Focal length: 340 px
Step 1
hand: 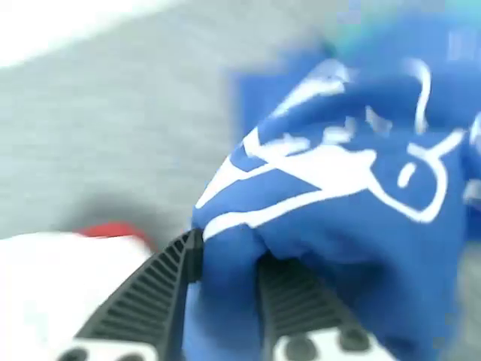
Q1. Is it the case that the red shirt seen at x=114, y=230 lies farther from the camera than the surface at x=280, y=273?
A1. yes

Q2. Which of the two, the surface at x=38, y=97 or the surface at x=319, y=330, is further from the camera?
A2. the surface at x=38, y=97

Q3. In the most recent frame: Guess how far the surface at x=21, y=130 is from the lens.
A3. 28.5 centimeters

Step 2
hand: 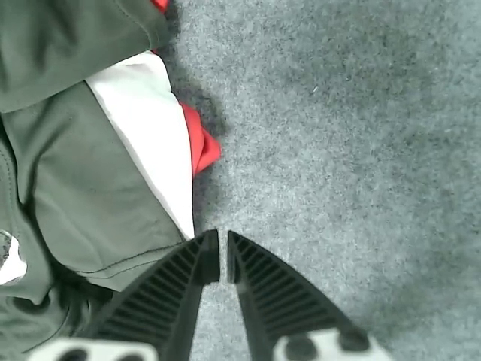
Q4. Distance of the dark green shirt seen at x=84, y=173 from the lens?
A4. 15.9 centimeters

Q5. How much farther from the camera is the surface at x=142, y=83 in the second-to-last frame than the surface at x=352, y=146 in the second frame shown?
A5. 9.6 centimeters

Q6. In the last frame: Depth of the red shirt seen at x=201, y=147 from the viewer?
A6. 17.0 centimeters

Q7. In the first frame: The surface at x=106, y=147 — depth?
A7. 28.3 centimeters

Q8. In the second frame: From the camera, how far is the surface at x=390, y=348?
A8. 23.1 centimeters

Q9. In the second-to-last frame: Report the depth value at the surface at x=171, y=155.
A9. 28.0 centimeters

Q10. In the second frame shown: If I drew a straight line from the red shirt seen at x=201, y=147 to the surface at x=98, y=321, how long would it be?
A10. 10.1 centimeters

